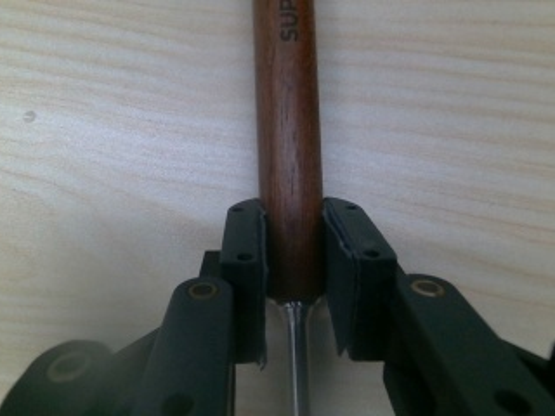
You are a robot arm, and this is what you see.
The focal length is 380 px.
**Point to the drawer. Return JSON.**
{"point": null}

